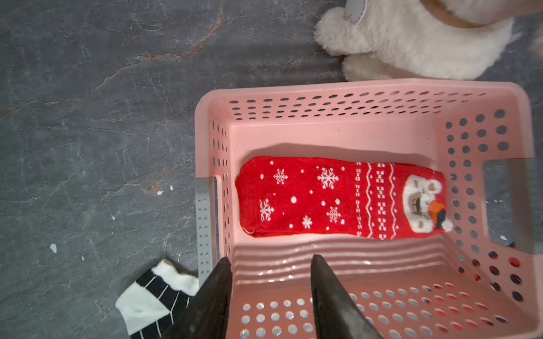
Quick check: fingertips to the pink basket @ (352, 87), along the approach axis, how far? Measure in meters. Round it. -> 0.11 meters
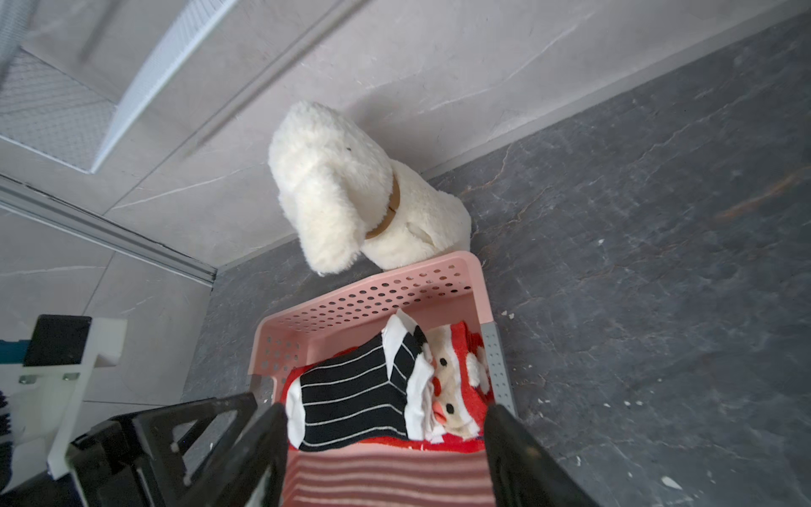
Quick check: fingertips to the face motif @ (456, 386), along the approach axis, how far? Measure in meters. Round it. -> 0.10 meters
